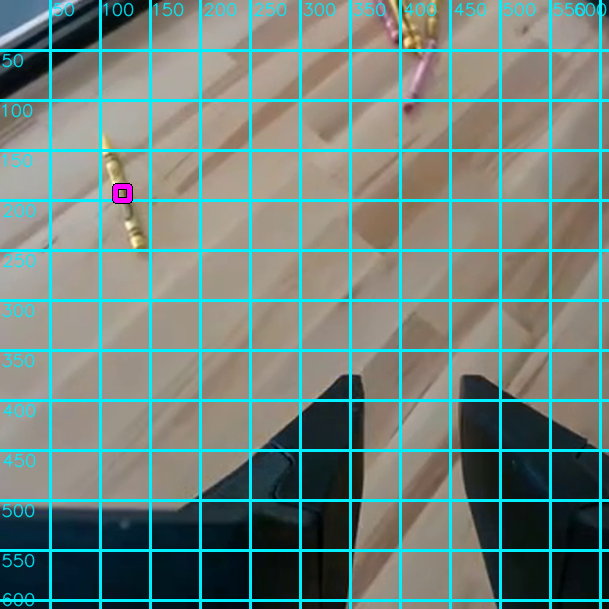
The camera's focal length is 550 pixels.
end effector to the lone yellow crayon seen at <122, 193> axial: 29 cm
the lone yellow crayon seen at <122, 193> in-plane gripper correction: 18 cm left, 0 cm up
